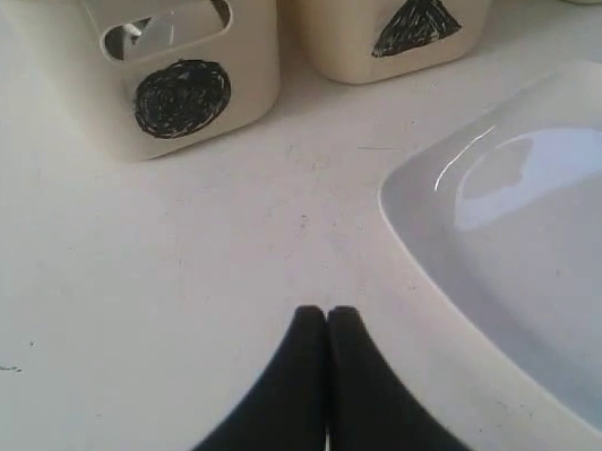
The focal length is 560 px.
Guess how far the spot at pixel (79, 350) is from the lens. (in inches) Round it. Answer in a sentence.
From the viewpoint of this photo, the spot at pixel (79, 350) is 13 in away.
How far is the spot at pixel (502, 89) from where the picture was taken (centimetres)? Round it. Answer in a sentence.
Along the camera's viewing axis, the spot at pixel (502, 89) is 44 cm out.
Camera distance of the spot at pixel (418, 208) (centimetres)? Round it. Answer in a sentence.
Along the camera's viewing axis, the spot at pixel (418, 208) is 36 cm out.
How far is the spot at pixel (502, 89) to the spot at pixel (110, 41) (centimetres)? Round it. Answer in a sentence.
The straight-line distance between the spot at pixel (502, 89) and the spot at pixel (110, 41) is 29 cm.
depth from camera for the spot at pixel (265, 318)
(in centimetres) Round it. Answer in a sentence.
The estimated depth of the spot at pixel (265, 318) from the camera is 32 cm.
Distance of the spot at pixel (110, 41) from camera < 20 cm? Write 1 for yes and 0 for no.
0
